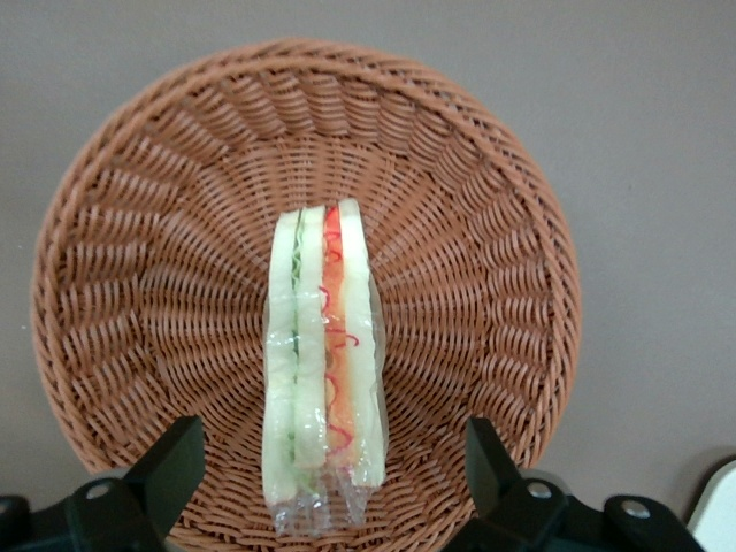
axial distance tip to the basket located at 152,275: 0.12 meters.
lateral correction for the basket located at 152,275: Left.
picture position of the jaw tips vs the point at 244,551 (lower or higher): Higher.
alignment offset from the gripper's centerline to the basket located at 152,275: Left by 0.12 meters, then up by 0.04 meters.
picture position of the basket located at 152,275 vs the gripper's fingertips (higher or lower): Higher.
